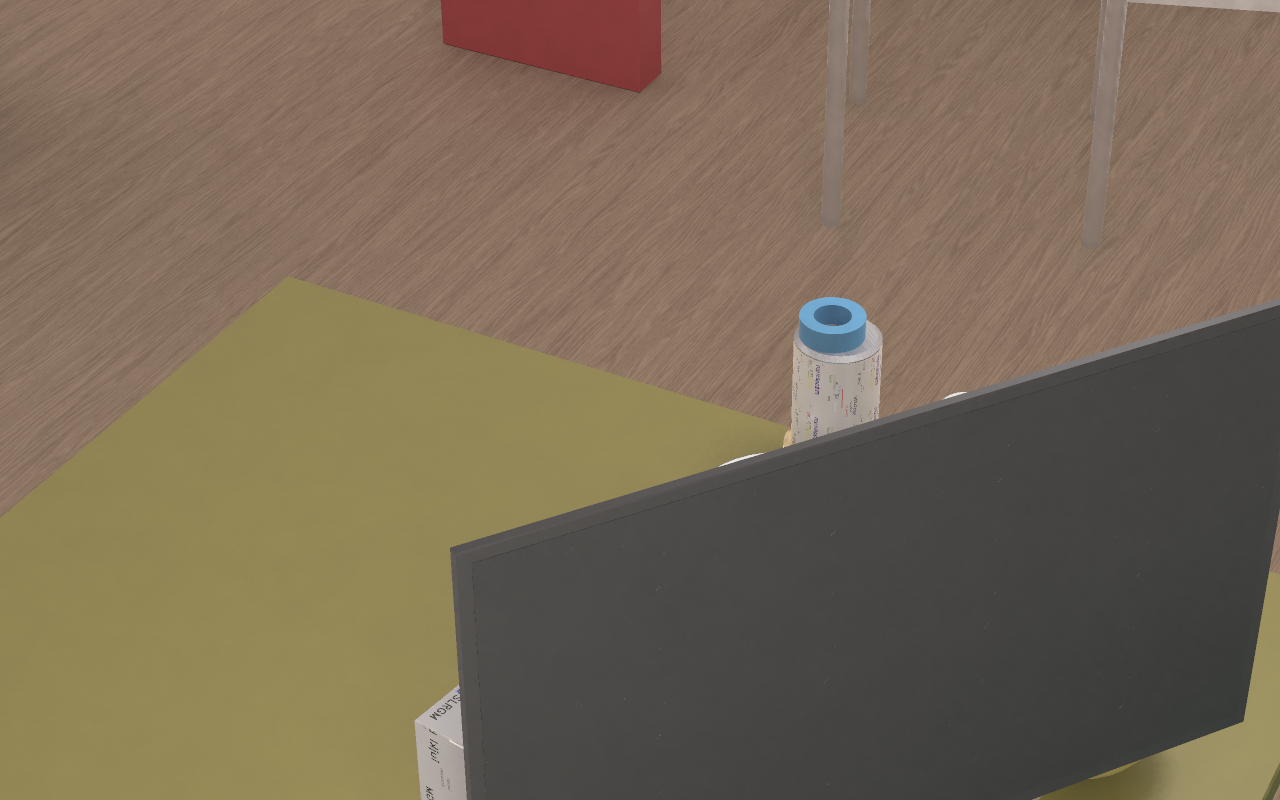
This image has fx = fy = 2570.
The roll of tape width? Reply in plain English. The roll of tape: about 0.2 feet.
